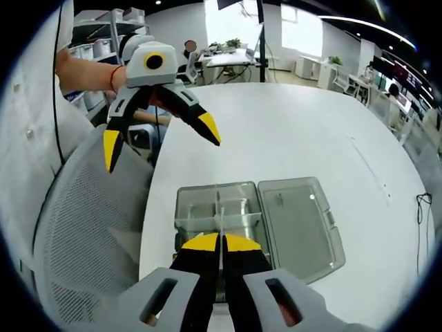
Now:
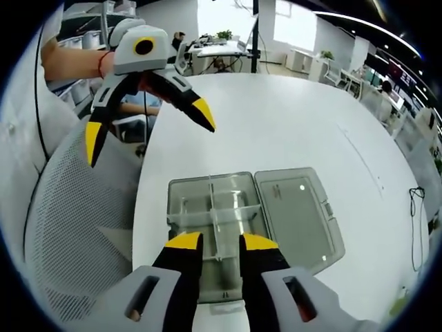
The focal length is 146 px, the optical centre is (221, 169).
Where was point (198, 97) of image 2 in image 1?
[204, 111]
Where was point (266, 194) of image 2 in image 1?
[268, 202]
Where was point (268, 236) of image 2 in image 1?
[267, 242]
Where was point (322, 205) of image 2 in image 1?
[324, 214]
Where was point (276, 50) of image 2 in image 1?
[285, 57]
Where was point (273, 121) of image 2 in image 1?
[279, 131]
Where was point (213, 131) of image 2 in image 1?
[218, 144]
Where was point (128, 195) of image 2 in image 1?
[139, 200]
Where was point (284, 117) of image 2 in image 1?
[290, 127]
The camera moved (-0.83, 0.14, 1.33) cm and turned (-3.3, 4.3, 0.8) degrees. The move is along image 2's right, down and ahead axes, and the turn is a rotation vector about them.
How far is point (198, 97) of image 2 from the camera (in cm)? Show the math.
In image 1: (204, 111)
Lens distortion: too large to triangulate
Estimated depth ≈ 17.9 cm
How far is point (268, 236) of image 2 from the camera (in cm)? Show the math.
In image 1: (267, 242)
Lens distortion: too large to triangulate
Estimated depth ≈ 15.2 cm
